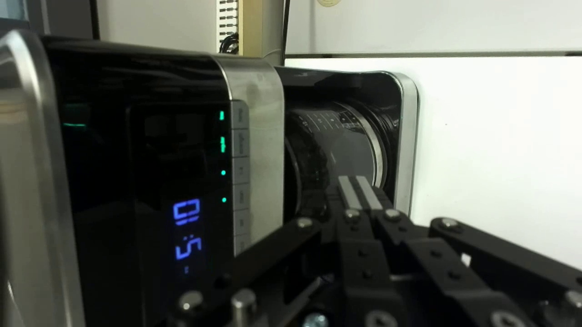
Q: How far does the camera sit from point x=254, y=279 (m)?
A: Roughly 0.092 m.
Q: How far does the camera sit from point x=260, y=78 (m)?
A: Roughly 0.204 m.
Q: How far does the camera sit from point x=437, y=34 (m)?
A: Roughly 0.491 m.
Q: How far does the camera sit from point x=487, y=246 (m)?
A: Roughly 0.111 m.
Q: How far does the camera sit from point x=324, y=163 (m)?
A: Roughly 0.295 m.
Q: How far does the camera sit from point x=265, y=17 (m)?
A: Roughly 0.631 m.
